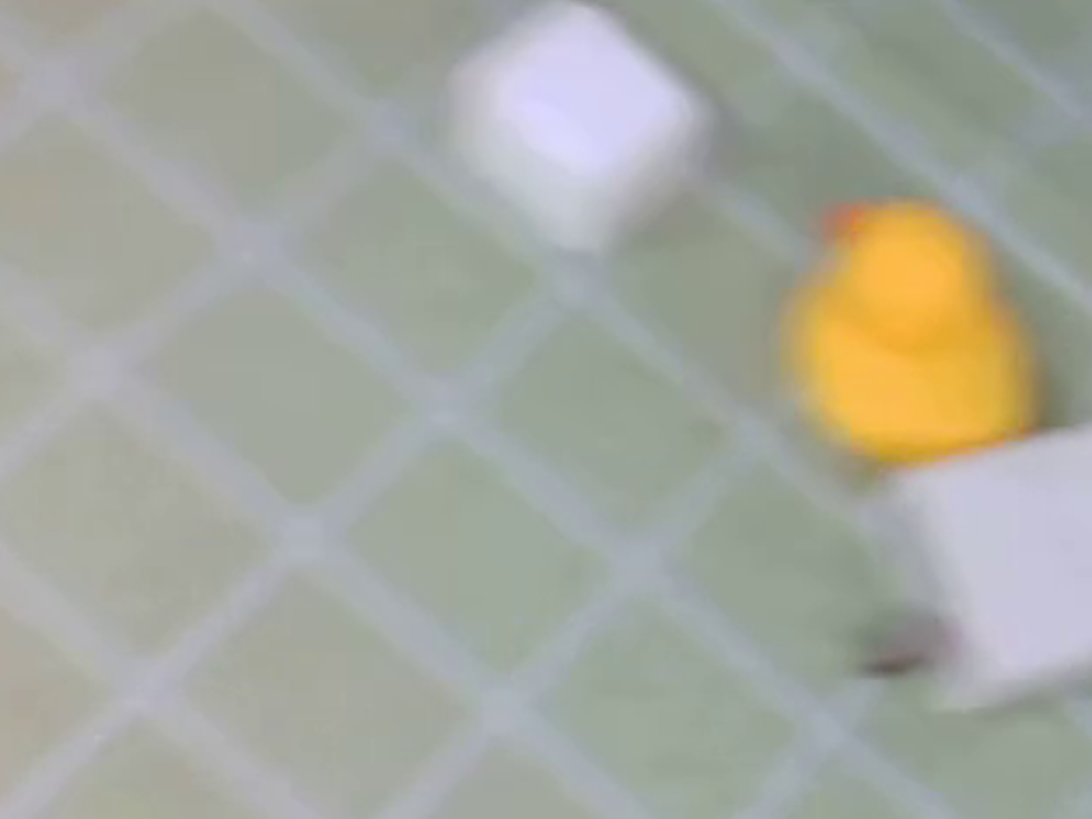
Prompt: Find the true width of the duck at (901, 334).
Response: 4.9cm

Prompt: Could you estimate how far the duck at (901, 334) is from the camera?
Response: 42.2cm

